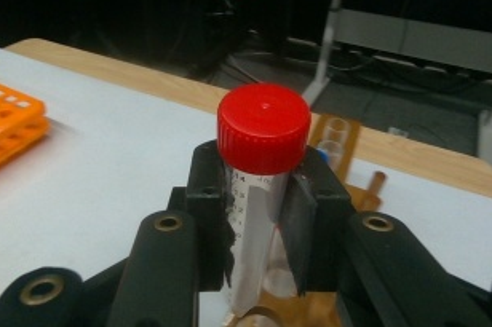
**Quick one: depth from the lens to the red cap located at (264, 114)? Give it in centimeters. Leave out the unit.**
8.1

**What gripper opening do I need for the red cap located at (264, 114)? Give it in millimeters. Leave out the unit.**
20

